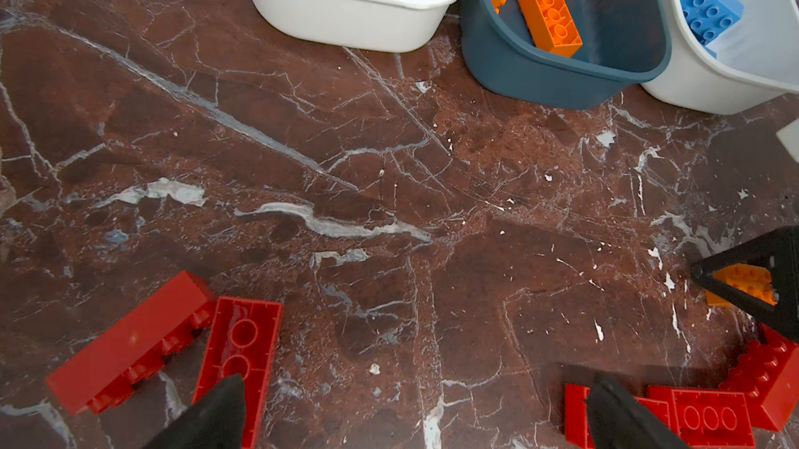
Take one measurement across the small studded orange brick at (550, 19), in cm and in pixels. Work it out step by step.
True size: about 4.2 cm
Edges: (528, 29), (569, 11)
Size in pixels = sqrt((569 - 528)^2 + (29 - 11)^2) = 45 px
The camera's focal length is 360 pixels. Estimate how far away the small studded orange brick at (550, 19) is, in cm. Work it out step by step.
Distance from the camera = focal length * true size / size in pixels = 360 * 4.2 / 45 = 33.6 cm
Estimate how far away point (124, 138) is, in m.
0.218
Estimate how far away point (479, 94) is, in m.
0.300
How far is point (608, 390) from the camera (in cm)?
8.5
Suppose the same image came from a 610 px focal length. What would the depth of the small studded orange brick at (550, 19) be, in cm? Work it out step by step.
Distance from the camera = focal length * true size / size in pixels = 610 * 4.2 / 45 = 56.9 cm
